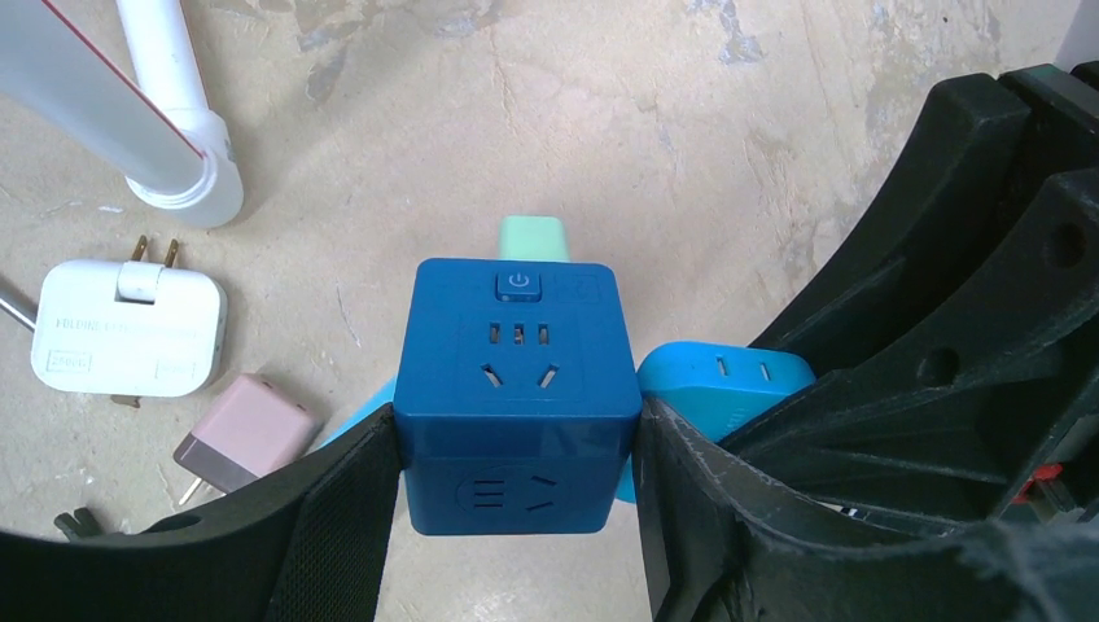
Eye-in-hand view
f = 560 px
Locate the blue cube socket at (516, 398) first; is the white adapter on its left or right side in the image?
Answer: Left.
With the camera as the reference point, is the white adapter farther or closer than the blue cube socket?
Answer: Farther.
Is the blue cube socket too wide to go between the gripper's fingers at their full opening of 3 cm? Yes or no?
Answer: Yes.
